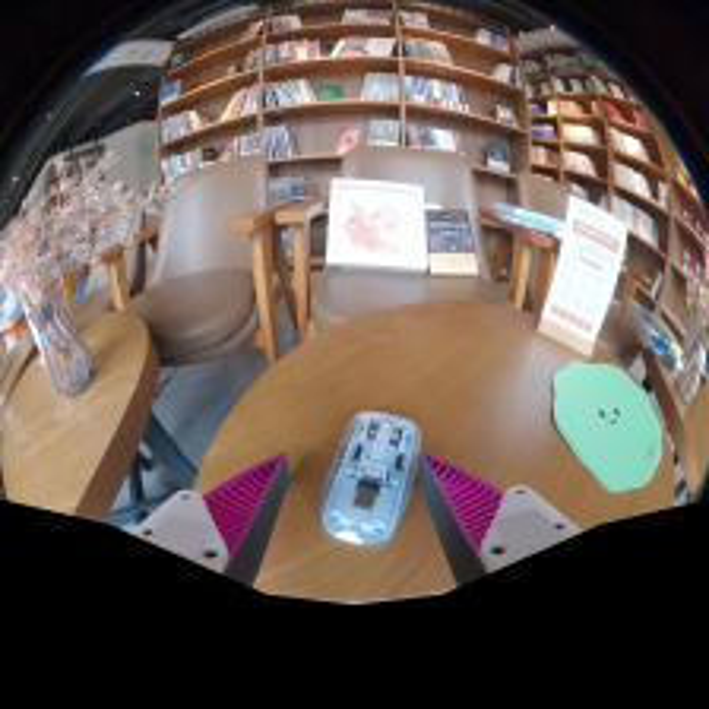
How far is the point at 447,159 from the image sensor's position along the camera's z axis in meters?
0.735

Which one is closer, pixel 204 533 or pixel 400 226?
pixel 204 533

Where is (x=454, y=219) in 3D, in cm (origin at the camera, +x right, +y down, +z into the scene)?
(31.1, -41.8, 75.8)

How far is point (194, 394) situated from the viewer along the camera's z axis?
38.61 inches

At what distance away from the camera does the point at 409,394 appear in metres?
0.265

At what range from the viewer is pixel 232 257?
0.847 meters

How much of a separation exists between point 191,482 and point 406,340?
22.14 inches

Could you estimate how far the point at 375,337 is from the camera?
339 mm

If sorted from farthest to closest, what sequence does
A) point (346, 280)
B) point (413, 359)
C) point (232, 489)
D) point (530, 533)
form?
1. point (346, 280)
2. point (413, 359)
3. point (232, 489)
4. point (530, 533)

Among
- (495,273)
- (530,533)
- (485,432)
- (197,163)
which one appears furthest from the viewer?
(197,163)

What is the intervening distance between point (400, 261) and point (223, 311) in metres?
0.505

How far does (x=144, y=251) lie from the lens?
2.931 feet

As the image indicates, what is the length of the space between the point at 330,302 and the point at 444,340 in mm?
337

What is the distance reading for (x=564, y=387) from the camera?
260 mm

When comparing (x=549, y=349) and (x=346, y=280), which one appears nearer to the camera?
(x=549, y=349)

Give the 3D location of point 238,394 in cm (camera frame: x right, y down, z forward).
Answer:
(-44.5, 15.6, 99.5)

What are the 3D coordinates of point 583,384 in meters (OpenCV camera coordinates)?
(0.295, 0.040, 0.261)

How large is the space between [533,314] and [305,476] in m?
0.425

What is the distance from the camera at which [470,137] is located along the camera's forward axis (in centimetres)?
139.0

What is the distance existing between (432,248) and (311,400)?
669mm

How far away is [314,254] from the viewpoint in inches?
77.65

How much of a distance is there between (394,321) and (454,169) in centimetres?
74.7

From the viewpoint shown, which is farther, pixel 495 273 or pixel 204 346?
pixel 495 273
